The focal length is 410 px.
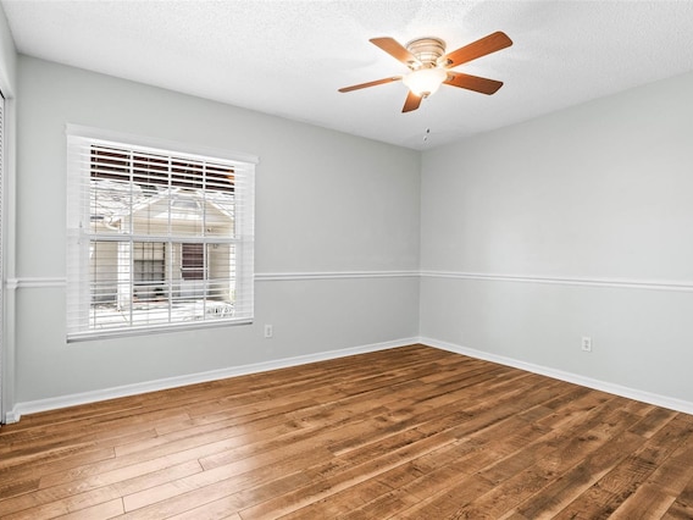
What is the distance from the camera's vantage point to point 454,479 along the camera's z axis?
201 centimetres

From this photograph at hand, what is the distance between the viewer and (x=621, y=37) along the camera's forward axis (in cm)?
245

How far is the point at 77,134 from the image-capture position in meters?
2.99

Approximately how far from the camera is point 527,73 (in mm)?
2944

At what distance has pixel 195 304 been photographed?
11.6 feet

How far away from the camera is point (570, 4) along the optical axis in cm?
214

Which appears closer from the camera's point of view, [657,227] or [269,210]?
[657,227]

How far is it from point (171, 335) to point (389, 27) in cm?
277

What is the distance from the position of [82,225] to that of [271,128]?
70.7 inches

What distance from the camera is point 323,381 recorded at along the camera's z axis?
3.55 m

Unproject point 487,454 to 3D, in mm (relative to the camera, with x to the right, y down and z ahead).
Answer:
(777, 1073, 2260)

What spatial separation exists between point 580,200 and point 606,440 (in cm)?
201

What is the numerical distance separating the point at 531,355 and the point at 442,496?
8.05 feet

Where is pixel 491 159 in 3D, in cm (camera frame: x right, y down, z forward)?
(153, -106, 432)

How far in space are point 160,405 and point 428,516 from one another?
208cm

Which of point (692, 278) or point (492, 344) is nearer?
point (692, 278)

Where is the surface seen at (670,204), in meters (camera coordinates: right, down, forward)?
(2.39, -0.41, 3.01)

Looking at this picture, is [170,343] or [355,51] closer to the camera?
[355,51]

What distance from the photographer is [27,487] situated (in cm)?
192

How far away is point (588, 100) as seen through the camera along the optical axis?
11.3 ft

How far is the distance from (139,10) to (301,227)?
7.34 feet

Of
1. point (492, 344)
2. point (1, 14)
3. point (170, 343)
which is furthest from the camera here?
point (492, 344)

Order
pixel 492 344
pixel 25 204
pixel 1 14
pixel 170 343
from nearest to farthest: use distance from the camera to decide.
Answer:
pixel 1 14, pixel 25 204, pixel 170 343, pixel 492 344
